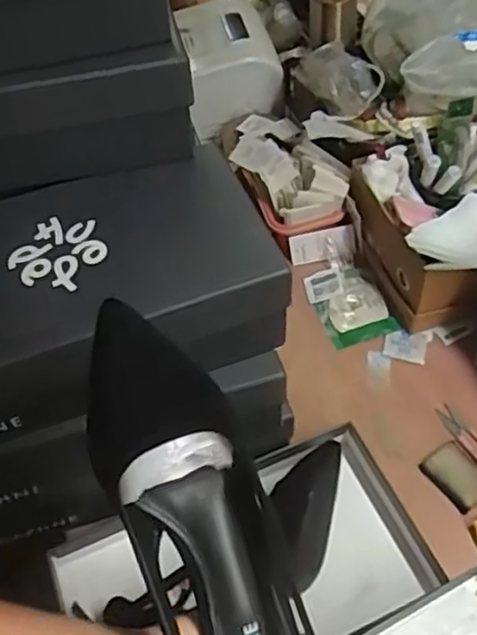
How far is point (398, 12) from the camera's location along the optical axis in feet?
2.946

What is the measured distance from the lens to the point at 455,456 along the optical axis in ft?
2.232

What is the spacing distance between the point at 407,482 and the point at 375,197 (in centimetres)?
31.1

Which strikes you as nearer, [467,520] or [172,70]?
[172,70]

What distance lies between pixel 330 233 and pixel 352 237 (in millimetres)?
31

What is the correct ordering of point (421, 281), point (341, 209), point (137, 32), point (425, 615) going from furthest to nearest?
point (341, 209) → point (421, 281) → point (425, 615) → point (137, 32)

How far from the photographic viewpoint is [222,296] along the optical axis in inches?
18.32

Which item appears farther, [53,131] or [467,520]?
[467,520]

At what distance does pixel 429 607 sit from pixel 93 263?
14.10 inches

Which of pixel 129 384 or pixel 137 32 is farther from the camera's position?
pixel 137 32

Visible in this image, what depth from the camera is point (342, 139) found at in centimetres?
80.8

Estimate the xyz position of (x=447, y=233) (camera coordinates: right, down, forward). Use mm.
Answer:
(211, -88, 689)

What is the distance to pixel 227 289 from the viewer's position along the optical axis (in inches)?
18.32

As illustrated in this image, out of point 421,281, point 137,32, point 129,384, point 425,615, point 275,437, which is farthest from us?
point 421,281

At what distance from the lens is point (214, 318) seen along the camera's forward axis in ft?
1.560

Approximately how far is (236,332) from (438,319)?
346 mm

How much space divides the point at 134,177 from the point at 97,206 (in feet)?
0.156

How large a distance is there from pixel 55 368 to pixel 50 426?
0.075 m

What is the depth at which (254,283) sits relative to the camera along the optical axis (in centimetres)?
46.9

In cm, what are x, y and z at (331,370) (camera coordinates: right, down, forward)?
(9.9, 5.3, 73.9)

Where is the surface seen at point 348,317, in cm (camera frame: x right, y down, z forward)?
(12.5, -0.4, 78.1)

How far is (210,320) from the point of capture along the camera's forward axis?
476 mm

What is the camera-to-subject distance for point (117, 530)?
62.6 cm
